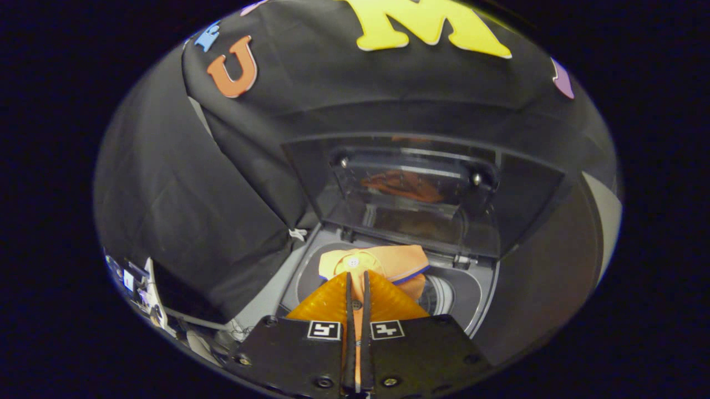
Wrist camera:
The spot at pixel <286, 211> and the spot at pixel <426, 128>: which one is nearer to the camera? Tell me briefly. The spot at pixel <426, 128> sits closer.
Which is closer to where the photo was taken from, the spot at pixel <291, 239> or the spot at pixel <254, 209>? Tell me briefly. It looks like the spot at pixel <254, 209> is nearer.
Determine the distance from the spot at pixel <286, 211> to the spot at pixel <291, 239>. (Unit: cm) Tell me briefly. I'd say 29.7 cm.
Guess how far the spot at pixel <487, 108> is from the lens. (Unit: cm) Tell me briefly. I'd estimate 29.3 cm.
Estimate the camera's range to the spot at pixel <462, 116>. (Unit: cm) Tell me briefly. Approximately 34.1 cm.
